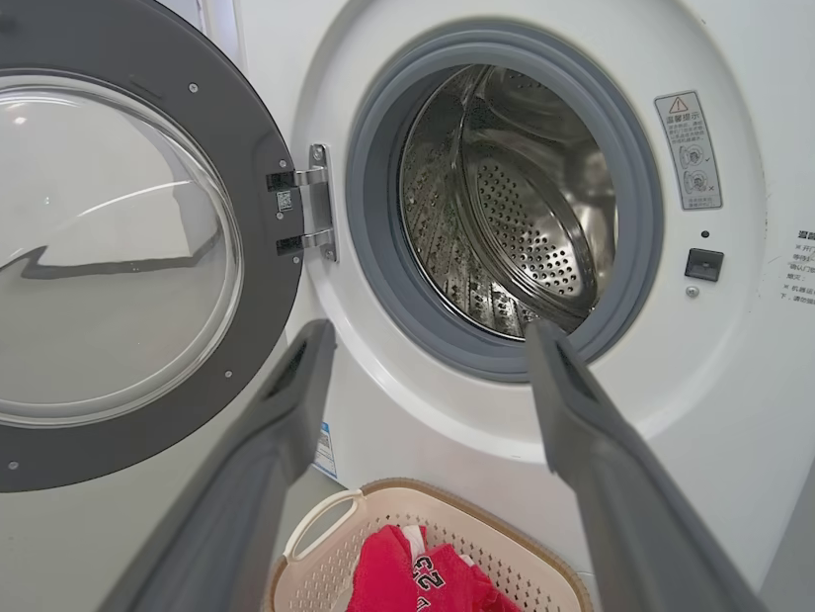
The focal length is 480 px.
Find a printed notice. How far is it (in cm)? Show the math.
Pixel: (680, 111)
Edges: (675, 93), (705, 208)
Size in pixels = √((705 − 675)² + (208 − 93)²) = 119 px
Actual size ≈ 8.3 cm
Depth = focal length × actual size ÷ size in pixels = 480 × 8.3 ÷ 119 = 33.5 cm
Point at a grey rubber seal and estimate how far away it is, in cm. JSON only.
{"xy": [514, 46], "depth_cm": 38.6}
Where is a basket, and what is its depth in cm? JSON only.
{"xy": [311, 585], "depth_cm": 53.4}
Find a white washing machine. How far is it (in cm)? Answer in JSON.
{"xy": [31, 267], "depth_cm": 40.6}
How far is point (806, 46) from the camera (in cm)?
26.5
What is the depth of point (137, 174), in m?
0.433
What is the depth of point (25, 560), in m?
0.684
